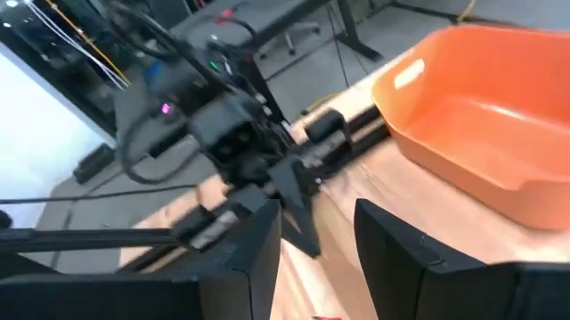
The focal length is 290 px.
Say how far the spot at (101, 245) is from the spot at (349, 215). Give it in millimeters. Estimated: 353 millimeters.
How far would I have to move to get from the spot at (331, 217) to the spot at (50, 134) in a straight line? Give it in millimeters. I'd say 3291 millimeters.
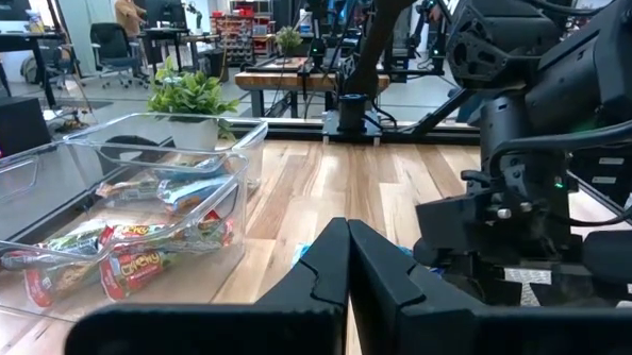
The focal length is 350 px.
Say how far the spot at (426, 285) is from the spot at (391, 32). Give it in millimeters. Estimated: 568 millimeters.
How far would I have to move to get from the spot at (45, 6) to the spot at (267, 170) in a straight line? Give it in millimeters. I'd say 4796 millimeters.
